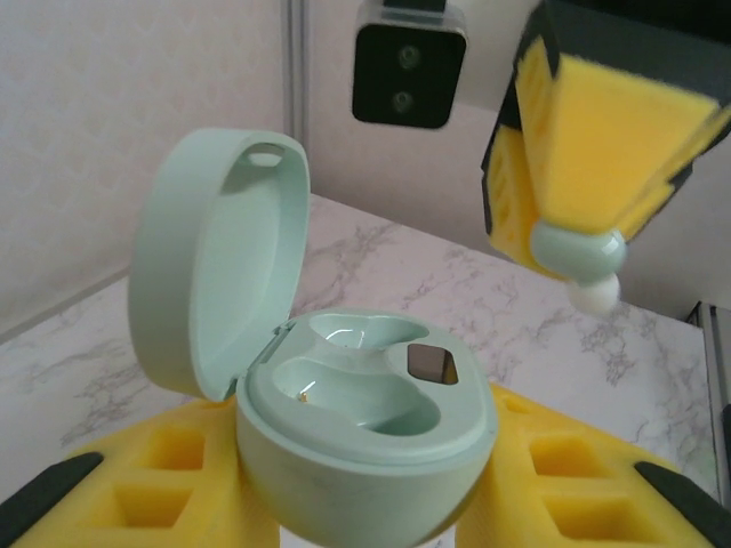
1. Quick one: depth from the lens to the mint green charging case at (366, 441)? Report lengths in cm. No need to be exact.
5
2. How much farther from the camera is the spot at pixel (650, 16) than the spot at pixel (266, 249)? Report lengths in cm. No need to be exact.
3
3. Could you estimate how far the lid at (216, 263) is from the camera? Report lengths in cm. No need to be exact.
7
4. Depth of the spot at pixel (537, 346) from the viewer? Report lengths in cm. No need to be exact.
55
